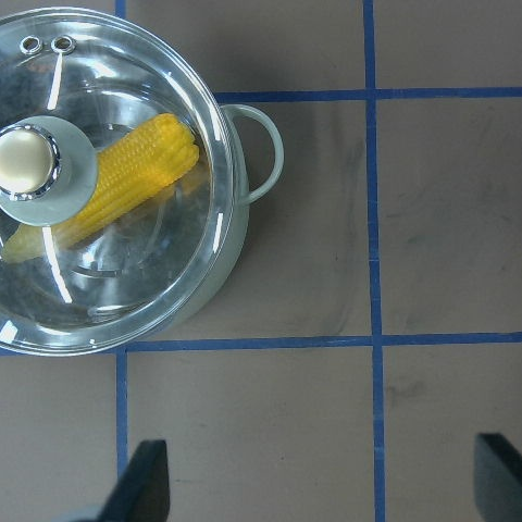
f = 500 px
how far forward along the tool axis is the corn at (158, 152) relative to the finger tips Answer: 240 millimetres.
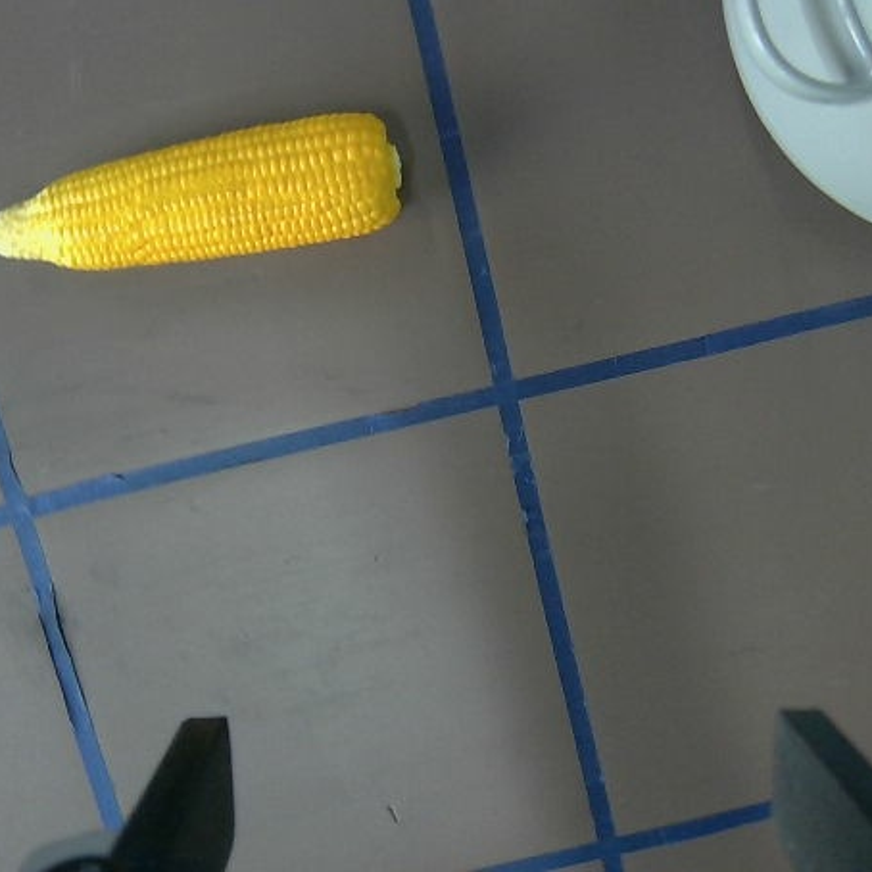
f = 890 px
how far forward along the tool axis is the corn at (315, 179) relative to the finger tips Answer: 217 millimetres.
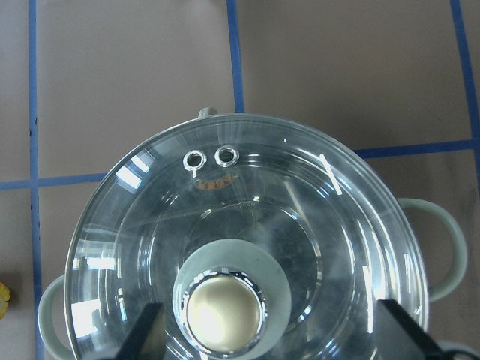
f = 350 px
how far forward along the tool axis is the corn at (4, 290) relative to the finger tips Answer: 217 millimetres.
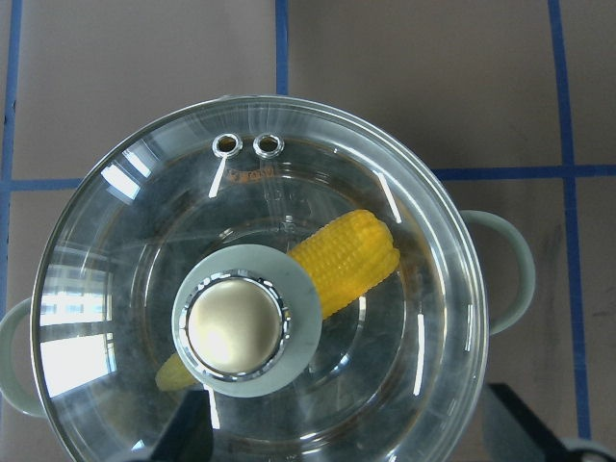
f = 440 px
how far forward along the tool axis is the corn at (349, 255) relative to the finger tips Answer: 121 millimetres.
